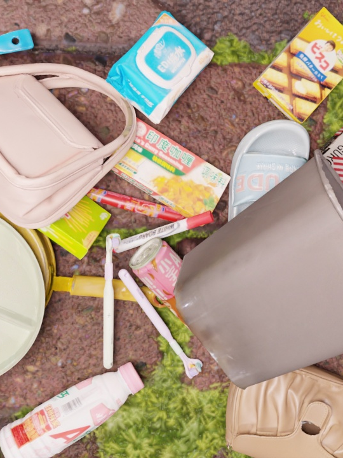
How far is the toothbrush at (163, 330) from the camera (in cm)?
79.0
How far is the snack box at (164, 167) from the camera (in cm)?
78.7
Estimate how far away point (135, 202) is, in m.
0.785
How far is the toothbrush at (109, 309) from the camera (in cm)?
76.1
